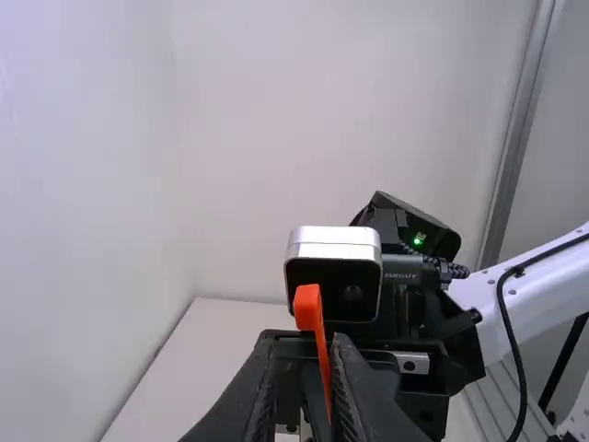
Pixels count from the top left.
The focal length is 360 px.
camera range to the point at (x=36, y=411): 49.6 cm
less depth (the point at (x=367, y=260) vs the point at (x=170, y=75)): the point at (x=367, y=260)
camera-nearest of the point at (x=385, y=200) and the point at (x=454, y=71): the point at (x=385, y=200)
